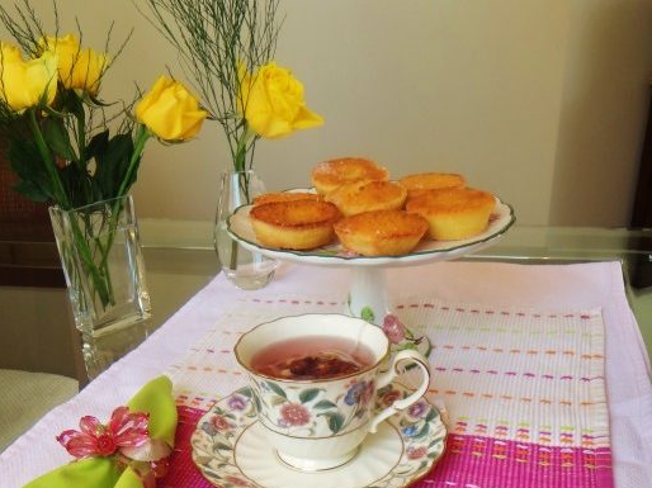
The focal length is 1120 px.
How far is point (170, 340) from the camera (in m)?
0.914
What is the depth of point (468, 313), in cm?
92.8
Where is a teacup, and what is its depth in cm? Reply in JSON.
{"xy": [324, 385], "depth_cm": 67.1}
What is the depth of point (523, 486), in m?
0.685
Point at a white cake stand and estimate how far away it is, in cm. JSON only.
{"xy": [373, 268], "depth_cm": 83.9}
